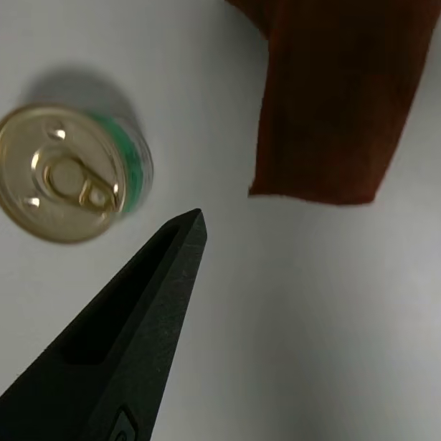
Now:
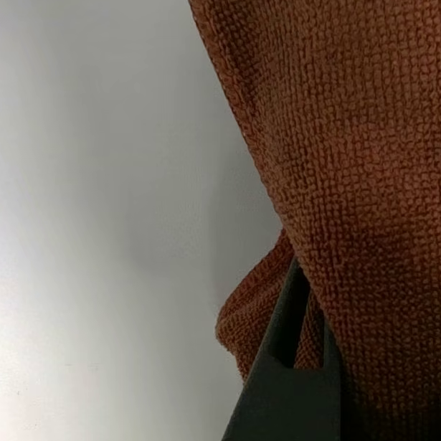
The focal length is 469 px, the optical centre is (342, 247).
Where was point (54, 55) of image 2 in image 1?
out of view
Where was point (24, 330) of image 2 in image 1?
[151, 19]
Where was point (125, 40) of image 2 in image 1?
out of view
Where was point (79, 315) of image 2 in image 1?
[191, 18]
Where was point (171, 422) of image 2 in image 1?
[228, 116]
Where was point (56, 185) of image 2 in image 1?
out of view
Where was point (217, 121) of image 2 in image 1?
out of view
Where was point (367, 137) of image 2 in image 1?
out of view
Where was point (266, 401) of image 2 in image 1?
on the gripper
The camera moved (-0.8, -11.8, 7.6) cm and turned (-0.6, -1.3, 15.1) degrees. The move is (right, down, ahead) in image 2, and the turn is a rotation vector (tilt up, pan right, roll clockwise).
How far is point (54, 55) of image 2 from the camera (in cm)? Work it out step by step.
Match in image 1: out of view, so can't triangulate
Depth ~ 14.4 cm
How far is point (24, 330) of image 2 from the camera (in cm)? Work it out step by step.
Match in image 1: (151, 19)
Lens distortion: too large to triangulate
Depth ~ 16.1 cm
